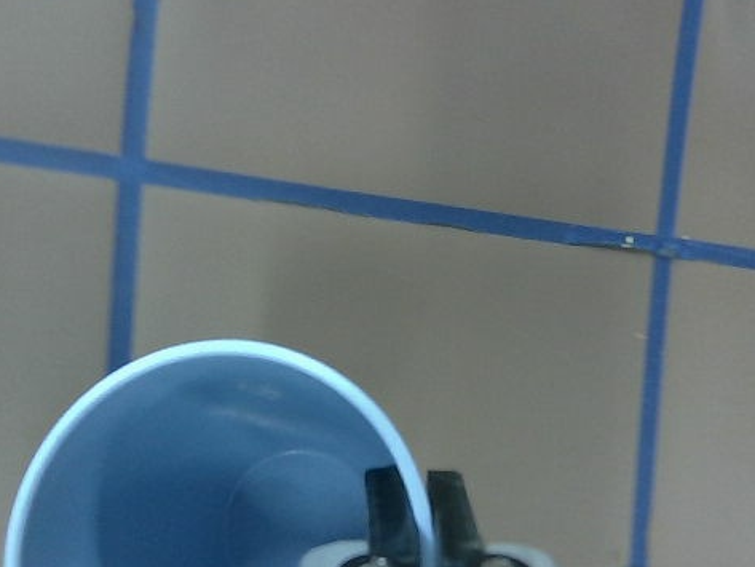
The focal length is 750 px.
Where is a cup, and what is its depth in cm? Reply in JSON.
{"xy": [216, 459], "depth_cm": 21.4}
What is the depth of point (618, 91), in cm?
34.4
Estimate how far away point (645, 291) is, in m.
0.35
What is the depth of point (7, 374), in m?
0.29
